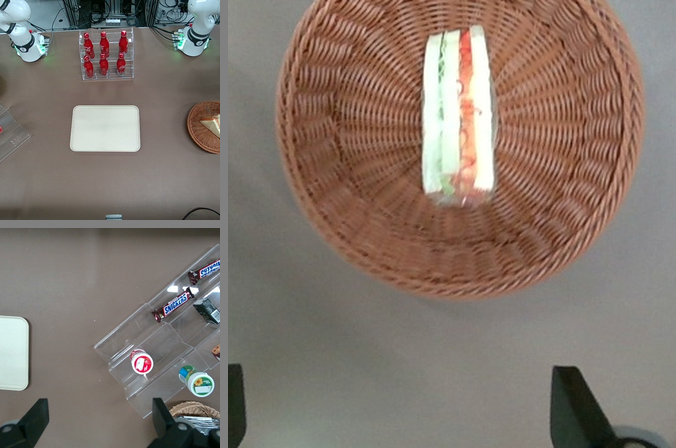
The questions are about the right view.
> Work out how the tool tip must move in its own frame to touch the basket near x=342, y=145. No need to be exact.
Left by 8 cm, up by 5 cm, forward by 32 cm
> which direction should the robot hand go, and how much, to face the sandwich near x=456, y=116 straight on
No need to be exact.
Right by 2 cm, up by 8 cm
